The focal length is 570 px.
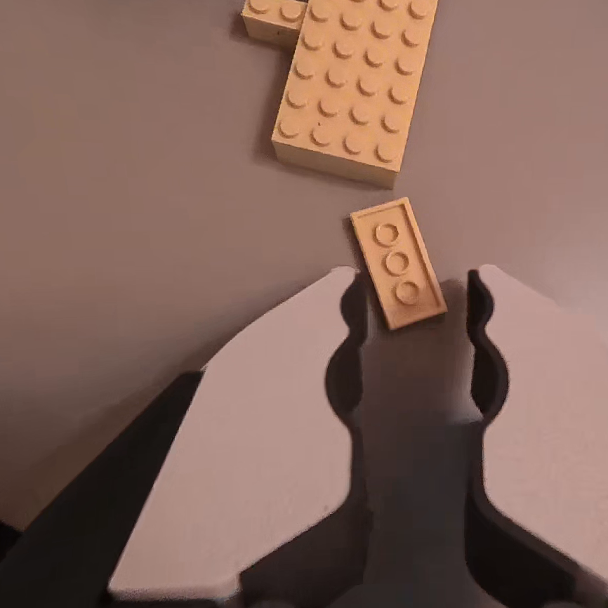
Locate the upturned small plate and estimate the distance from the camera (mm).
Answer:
(397, 262), 146 mm

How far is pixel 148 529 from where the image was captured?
0.07 m

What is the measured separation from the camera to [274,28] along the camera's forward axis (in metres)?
0.15

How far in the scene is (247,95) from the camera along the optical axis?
0.16 metres

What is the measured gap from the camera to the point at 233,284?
15.2cm

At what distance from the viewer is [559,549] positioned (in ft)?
0.20

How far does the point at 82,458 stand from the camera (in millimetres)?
148

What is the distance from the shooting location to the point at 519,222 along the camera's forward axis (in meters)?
0.15

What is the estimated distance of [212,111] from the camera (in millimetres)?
159

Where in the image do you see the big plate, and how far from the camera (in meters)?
(363, 45), 0.145 meters
